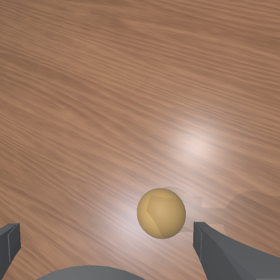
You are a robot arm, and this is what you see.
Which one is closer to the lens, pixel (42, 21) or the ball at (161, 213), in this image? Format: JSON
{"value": "ball at (161, 213)"}
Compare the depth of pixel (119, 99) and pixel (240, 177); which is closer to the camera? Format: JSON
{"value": "pixel (240, 177)"}
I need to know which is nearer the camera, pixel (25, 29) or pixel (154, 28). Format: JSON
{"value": "pixel (154, 28)"}
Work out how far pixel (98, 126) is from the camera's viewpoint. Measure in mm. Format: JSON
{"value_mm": 431}
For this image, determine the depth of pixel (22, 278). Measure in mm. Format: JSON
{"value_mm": 394}
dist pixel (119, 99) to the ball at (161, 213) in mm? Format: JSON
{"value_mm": 216}
